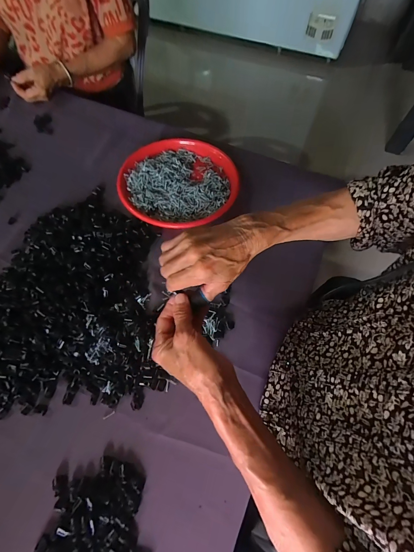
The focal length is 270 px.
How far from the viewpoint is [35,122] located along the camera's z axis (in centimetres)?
63.2

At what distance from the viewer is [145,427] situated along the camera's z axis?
0.36 meters

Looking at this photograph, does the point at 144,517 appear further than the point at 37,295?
No

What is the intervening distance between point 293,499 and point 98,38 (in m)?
0.97

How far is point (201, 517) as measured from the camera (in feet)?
1.05

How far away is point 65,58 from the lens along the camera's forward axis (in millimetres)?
686

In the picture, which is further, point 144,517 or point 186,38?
point 186,38

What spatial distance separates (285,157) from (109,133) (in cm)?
108.6

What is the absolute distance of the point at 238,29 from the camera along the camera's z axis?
2.01m

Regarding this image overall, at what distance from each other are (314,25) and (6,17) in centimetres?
152.0

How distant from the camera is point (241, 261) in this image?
302mm

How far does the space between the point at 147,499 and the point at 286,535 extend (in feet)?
0.59

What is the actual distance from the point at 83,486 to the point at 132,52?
3.150 ft

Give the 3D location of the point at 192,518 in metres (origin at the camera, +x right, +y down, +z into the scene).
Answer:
(-0.018, 0.290, 0.319)

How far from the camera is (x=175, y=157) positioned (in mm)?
577

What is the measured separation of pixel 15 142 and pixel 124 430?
2.123 ft

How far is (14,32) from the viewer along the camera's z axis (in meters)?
0.68

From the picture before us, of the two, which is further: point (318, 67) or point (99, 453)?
point (318, 67)

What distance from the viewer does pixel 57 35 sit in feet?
2.12

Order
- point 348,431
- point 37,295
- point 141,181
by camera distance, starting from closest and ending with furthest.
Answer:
point 348,431
point 37,295
point 141,181

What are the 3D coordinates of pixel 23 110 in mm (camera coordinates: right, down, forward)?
(-454, -409, 659)

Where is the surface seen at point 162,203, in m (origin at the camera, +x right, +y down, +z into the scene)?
(-0.087, -0.143, 0.525)

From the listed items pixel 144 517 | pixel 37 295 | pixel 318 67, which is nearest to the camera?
pixel 144 517
